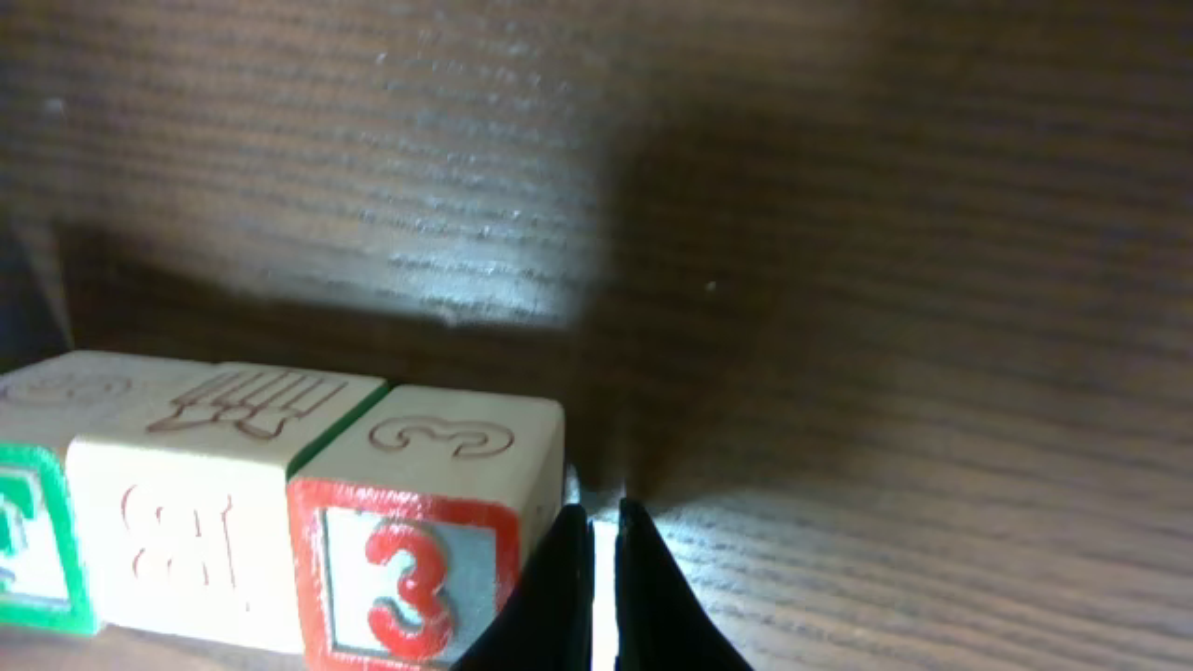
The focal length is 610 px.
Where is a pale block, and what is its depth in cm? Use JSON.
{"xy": [179, 472], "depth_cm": 7.7}
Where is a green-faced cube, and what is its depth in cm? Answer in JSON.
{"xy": [60, 394], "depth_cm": 9.0}
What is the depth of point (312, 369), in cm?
10.2
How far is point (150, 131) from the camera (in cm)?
9.4
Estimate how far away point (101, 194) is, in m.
0.10
